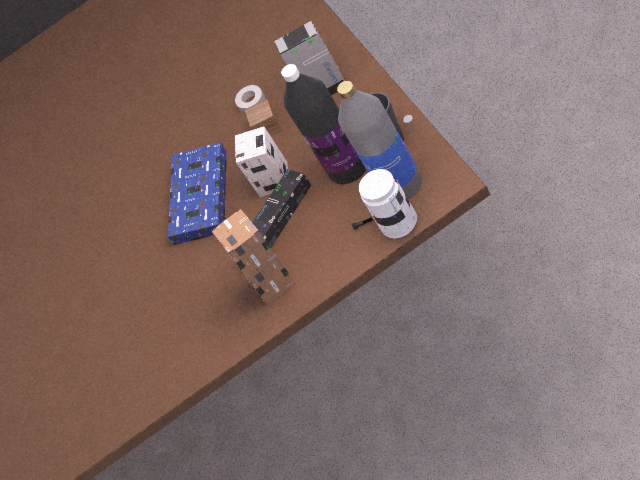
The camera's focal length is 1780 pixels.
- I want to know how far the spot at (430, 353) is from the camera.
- 4.42 m.
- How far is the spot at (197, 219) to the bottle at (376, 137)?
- 0.48 m.
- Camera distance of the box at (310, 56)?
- 3.61 m.
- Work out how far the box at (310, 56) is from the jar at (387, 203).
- 0.44 m.
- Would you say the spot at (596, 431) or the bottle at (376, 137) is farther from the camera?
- The spot at (596, 431).
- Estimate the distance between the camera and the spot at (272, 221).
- 3.51 m.
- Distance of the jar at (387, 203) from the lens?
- 3.33 m.
